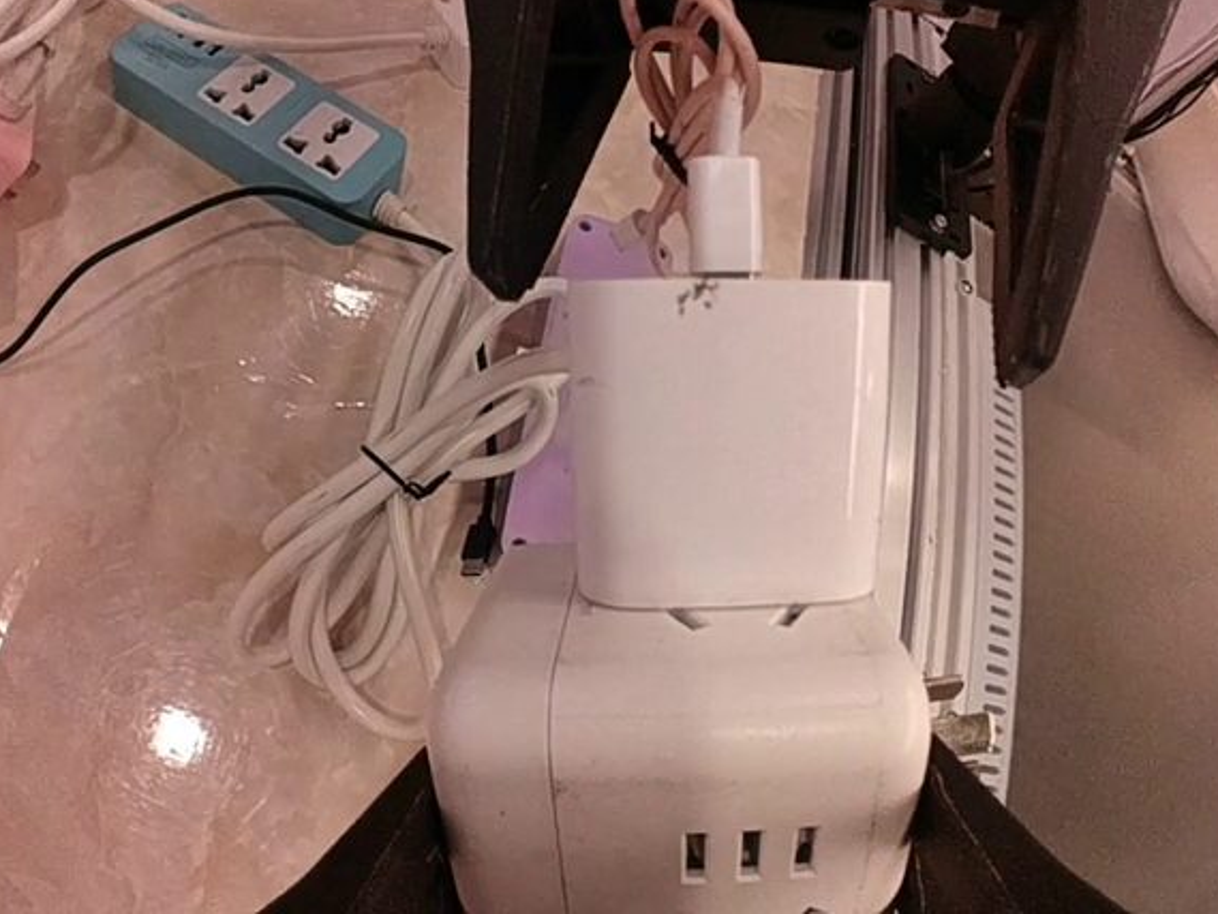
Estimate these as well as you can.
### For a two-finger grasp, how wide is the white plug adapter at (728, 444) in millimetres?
~39 mm

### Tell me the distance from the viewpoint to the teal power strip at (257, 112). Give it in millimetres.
~276 mm

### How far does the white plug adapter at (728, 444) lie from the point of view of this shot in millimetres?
~91 mm

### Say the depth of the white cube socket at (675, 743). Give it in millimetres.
~74 mm

